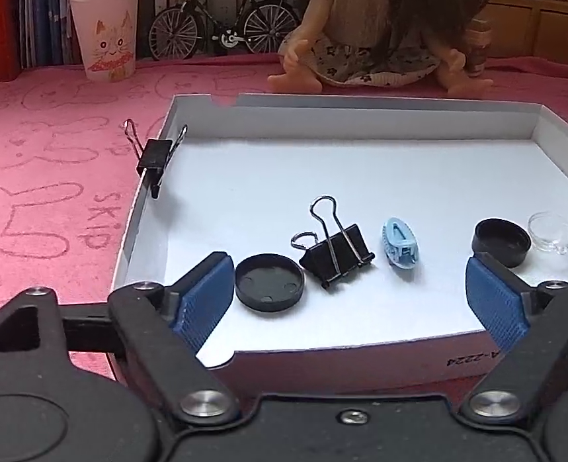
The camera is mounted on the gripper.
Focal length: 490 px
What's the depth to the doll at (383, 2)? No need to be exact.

43cm

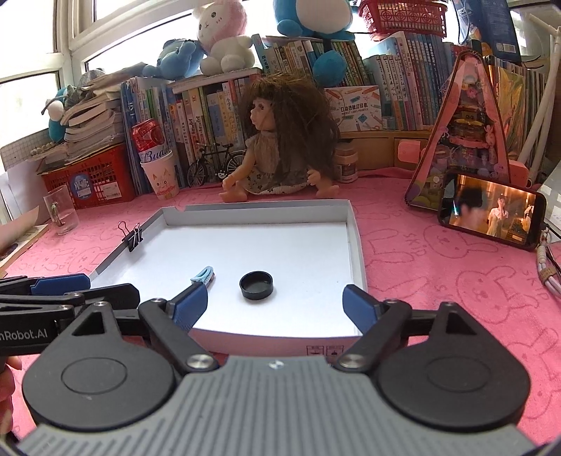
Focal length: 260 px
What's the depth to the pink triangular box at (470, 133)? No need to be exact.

28cm

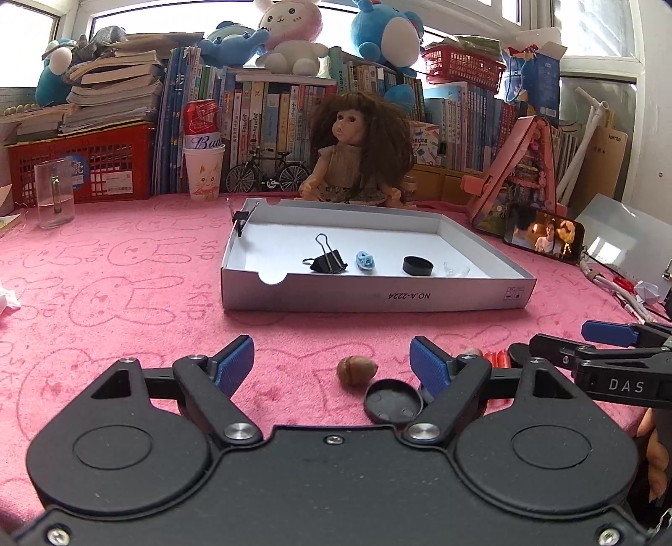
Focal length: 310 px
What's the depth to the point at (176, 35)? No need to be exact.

43cm

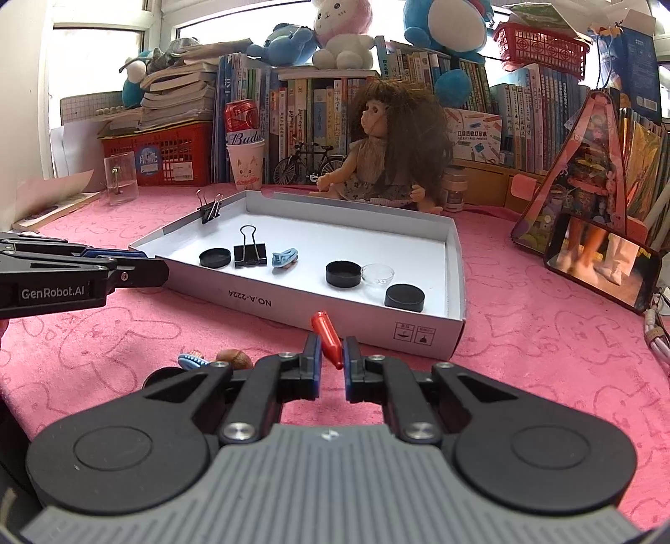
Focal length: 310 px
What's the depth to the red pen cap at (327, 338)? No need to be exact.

13cm

